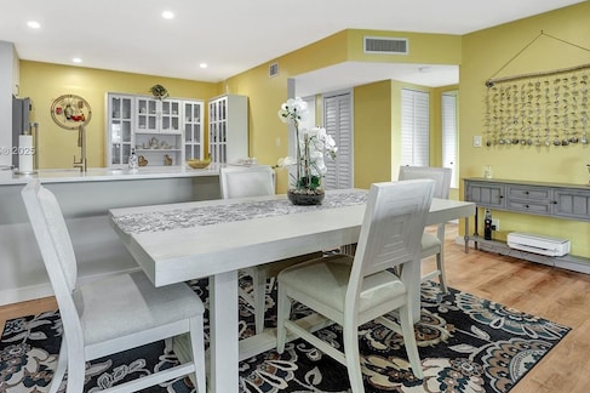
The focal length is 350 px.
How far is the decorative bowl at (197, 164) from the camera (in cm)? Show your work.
Opposite edges: (186, 162), (211, 162)
Physical span ~ 24.0 cm
Span in the image = 211 - 186 = 25 px
Depth = focal length * physical span / span in the image = 350 * 24.0 / 25 = 336.0 cm
